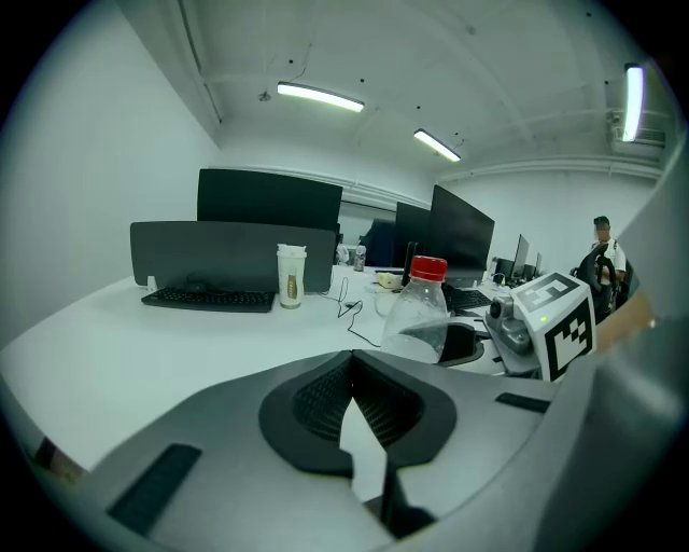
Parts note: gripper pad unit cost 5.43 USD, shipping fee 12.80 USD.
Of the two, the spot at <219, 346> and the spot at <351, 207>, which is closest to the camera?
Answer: spot at <219, 346>
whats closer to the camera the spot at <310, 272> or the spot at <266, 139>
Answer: spot at <310, 272>
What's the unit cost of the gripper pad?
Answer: 5.43 USD
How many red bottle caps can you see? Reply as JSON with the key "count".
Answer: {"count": 1}
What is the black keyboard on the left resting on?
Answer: The white desk.
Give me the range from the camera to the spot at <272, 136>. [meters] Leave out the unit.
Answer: 2.41
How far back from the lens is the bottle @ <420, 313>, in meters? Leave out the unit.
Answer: 0.13
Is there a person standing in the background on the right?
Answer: Yes, someone is standing at the far right in the background.
